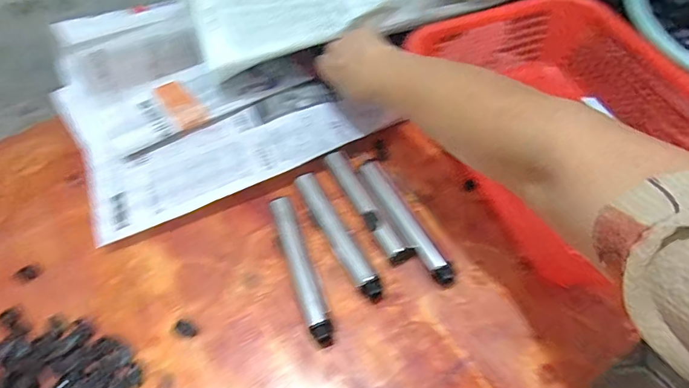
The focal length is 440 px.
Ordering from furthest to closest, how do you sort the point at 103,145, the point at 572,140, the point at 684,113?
the point at 103,145 → the point at 684,113 → the point at 572,140

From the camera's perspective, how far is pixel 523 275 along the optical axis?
43.8 centimetres

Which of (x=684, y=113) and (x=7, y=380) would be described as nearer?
(x=7, y=380)

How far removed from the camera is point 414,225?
1.465 feet

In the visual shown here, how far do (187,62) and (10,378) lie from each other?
0.39m

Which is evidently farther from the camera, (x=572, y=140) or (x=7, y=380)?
(x=7, y=380)

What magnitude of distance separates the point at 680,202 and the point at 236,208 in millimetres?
387

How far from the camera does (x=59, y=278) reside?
0.44 metres

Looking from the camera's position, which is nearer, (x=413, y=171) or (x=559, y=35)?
(x=413, y=171)

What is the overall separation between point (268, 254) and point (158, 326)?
120 mm

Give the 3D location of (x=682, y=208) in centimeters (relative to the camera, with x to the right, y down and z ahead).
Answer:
(15.1, 0.7, 19.8)

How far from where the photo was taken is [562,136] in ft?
0.82

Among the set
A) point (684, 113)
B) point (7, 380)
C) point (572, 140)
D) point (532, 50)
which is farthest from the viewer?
point (532, 50)

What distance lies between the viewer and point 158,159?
0.51m

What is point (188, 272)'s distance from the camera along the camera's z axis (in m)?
0.44

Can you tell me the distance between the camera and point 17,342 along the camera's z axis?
1.320 feet

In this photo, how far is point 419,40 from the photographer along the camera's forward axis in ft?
1.73

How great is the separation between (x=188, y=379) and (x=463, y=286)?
263mm

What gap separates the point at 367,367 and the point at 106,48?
45.6 centimetres

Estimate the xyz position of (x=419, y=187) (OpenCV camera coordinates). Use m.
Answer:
(0.085, -0.007, 0.498)

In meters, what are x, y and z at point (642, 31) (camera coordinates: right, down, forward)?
(0.329, -0.180, 0.490)

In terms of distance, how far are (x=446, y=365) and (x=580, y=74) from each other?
405 mm

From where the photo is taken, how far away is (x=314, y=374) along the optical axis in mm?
385
